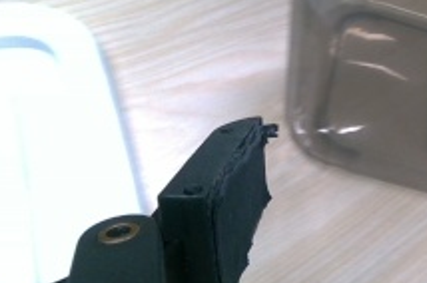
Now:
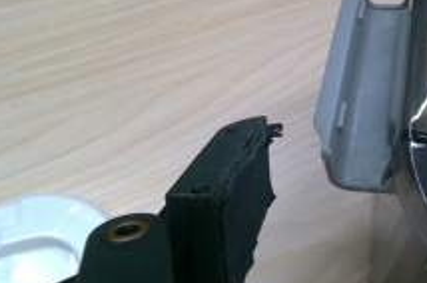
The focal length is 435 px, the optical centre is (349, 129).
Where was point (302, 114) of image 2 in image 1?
out of view
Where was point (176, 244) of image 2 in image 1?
on the gripper
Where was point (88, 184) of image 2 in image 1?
[64, 7]
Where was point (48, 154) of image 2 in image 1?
out of view
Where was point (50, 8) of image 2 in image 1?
out of view
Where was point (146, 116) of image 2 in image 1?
out of view
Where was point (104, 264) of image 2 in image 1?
on the gripper
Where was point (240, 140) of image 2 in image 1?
on the gripper
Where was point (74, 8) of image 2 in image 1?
out of view
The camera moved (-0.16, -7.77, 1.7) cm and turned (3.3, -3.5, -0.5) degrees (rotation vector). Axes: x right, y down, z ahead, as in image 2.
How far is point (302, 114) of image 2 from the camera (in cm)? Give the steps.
In image 1: out of view, so can't triangulate
Estimated depth ~ 26.7 cm
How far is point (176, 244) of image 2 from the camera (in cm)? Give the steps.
In image 1: it moves with the camera, so can't triangulate
Estimated depth ~ 7.1 cm
